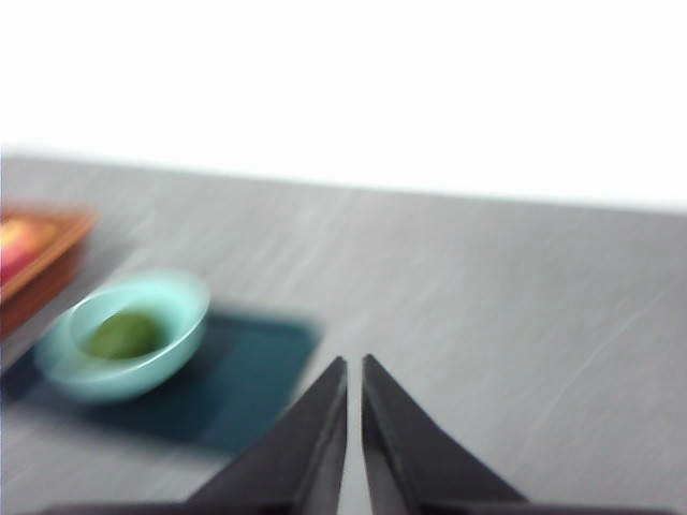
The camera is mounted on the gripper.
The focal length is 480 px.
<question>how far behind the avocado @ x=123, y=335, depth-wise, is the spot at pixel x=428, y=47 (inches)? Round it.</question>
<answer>9</answer>
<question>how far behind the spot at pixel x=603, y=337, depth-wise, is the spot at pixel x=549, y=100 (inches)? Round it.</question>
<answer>6</answer>
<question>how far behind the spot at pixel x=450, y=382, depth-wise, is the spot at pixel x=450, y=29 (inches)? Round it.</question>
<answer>7</answer>
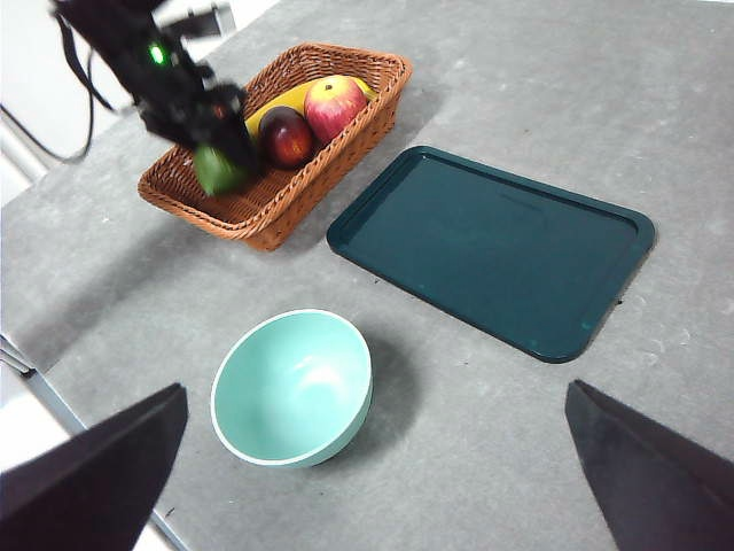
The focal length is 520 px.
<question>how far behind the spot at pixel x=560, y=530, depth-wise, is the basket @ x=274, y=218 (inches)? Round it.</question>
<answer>6</answer>
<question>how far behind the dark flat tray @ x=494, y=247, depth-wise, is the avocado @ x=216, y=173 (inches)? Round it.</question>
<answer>3</answer>
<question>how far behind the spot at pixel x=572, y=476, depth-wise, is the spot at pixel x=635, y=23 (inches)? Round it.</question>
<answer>11</answer>
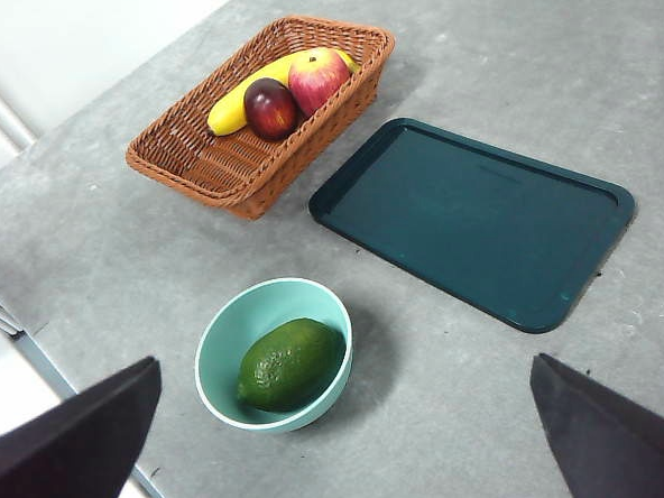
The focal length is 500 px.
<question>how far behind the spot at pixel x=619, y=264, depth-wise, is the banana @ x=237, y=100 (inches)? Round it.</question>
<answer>8</answer>
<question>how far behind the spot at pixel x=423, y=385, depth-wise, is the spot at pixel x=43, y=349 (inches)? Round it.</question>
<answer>5</answer>
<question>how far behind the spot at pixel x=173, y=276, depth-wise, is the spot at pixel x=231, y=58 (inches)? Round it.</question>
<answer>4</answer>
